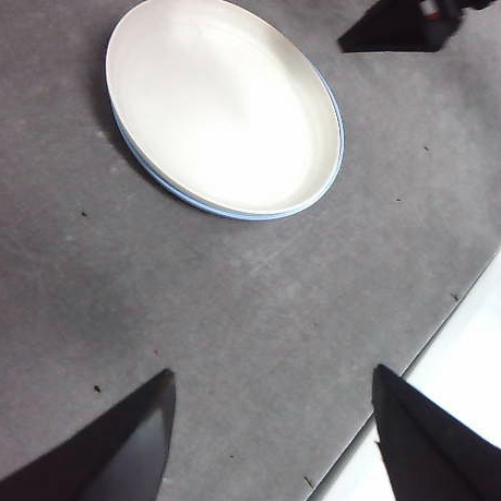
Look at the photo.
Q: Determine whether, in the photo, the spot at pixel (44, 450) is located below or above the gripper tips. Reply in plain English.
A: In the photo, the spot at pixel (44, 450) is below the gripper tips.
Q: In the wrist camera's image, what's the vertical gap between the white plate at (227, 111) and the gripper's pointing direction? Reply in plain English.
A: The white plate at (227, 111) is 4.3 cm up.
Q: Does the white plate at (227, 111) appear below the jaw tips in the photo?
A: No.
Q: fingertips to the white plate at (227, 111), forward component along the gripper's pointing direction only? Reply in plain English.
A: About 34.8 cm, forward only.
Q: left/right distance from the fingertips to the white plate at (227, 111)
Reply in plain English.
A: 4.3 cm to the left, approximately.
